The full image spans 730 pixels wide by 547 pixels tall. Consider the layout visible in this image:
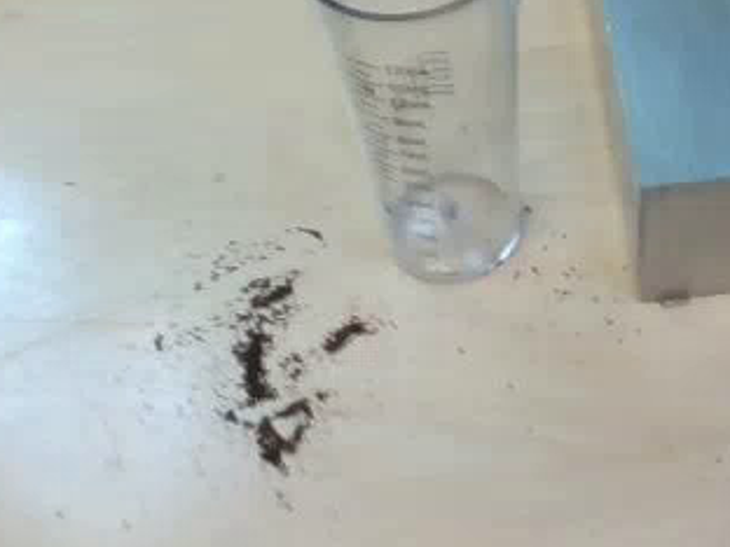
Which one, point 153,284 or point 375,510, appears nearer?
point 375,510

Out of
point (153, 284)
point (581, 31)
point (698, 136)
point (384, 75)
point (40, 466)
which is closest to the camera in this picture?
point (384, 75)

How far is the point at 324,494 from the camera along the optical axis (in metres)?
0.37

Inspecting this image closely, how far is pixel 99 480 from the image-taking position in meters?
0.39

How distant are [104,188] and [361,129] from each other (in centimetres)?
11.8

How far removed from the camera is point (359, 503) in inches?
14.59

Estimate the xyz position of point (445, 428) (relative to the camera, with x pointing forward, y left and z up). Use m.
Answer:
(0.380, -0.022, -0.042)

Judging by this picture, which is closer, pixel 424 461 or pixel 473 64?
pixel 473 64

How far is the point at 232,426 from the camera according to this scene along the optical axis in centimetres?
39.0

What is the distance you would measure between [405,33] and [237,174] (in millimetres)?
142

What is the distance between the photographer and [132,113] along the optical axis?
1.537 ft

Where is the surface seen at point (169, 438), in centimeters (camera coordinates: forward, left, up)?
(39.1, 5.3, -4.5)

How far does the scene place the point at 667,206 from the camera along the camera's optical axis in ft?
1.18

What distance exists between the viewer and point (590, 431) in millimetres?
372

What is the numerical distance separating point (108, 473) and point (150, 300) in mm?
57

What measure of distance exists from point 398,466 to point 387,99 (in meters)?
0.10

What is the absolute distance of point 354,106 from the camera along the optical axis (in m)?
0.35

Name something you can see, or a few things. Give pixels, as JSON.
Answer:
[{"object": "clear measuring glass", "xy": [422, 73]}]
